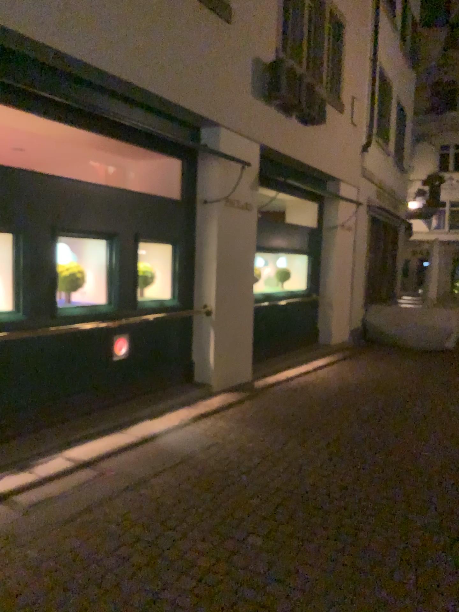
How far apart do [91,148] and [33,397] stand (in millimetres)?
2283

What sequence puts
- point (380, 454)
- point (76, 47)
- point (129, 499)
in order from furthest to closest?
point (380, 454) → point (76, 47) → point (129, 499)

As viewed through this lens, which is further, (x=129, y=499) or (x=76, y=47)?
(x=76, y=47)

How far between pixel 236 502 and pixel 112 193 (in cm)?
302

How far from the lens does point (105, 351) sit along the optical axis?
197 inches

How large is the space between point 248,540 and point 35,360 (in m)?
2.33

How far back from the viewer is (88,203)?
466 cm

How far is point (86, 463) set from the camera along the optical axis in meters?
3.80

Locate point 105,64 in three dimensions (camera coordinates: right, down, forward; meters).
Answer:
(-1.02, -1.93, 4.26)

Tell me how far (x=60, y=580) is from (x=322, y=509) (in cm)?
169

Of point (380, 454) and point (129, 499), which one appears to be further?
point (380, 454)

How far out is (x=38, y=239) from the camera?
13.9ft

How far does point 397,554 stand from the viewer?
2.90 metres

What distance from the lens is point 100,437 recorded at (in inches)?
170

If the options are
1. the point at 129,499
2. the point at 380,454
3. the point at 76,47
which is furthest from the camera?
the point at 380,454

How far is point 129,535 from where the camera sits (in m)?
2.95

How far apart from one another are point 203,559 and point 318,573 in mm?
610

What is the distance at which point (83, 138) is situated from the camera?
4.67 metres

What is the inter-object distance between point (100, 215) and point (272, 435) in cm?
258

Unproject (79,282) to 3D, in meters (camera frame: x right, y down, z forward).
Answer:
(-1.34, -0.15, 4.64)

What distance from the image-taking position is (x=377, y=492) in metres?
3.70

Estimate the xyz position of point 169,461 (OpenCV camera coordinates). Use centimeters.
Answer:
(-46, 125, 400)
